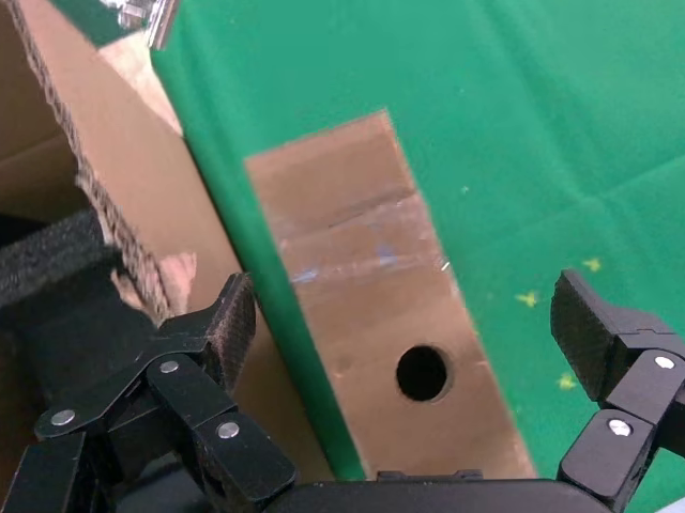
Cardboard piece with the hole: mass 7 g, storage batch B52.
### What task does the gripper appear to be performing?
Possibly approaching a cardboard piece

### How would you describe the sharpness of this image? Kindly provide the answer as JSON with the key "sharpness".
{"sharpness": "slightly soft"}

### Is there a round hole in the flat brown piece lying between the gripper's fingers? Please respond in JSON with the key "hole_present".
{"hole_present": "yes"}

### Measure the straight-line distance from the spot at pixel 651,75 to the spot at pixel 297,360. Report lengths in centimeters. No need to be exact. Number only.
39

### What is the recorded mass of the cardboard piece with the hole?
7 g

